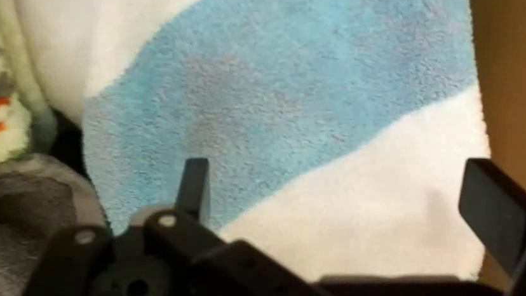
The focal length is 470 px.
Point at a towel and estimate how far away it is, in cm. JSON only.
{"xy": [249, 26], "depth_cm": 21.0}
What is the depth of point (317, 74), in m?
0.220
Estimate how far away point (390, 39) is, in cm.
23.3
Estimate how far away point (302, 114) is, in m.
0.214
